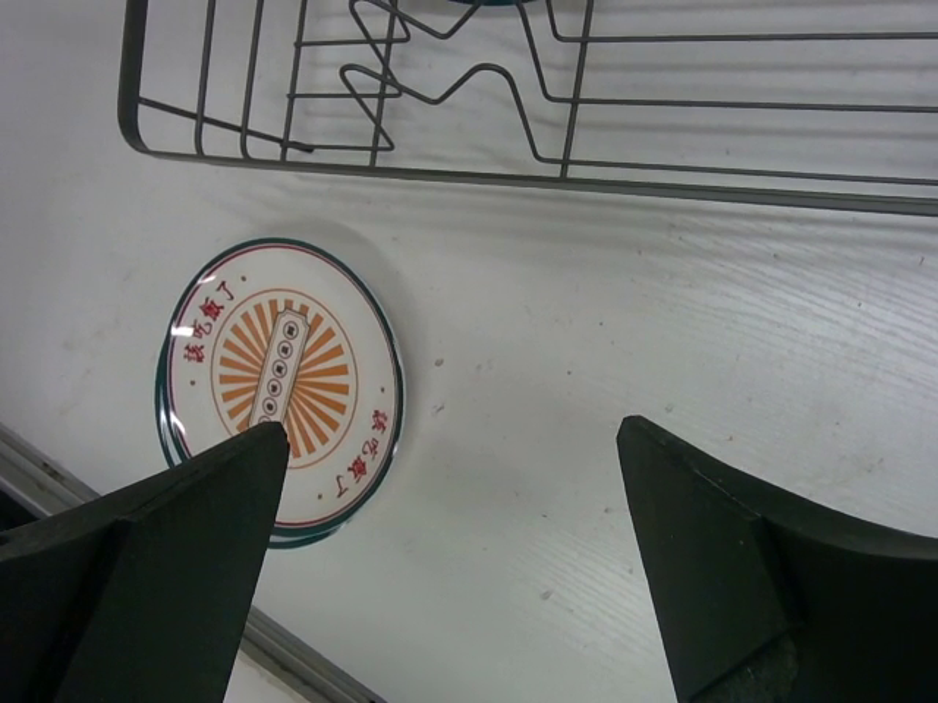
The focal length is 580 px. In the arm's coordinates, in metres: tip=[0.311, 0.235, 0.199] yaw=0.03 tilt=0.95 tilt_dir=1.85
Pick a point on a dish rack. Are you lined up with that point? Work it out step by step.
Dish rack: at (773, 103)
Going straight down, the gripper lands at: (568, 401)
Gap right in the picture ≈ 0.103 m
Gap up in the picture ≈ 0.143 m
Picture right, in the arm's axes = (cos(yaw), sin(yaw)) = (cos(0.03), sin(0.03)) = (1.000, 0.030)
Picture up, in the arm's axes = (-sin(yaw), cos(yaw)) = (-0.030, 1.000)
Move = gap right × picture right + gap up × picture up = 0.103 × (1.000, 0.030) + 0.143 × (-0.030, 1.000) = (0.099, 0.146) m
New position = tip + move = (0.311, 0.235) + (0.099, 0.146) = (0.410, 0.381) m
Distance to move = √(0.099² + 0.146²) = 0.176 m
Lined up (within 0.02 m)? 0.176 ≥ 0.02, so no
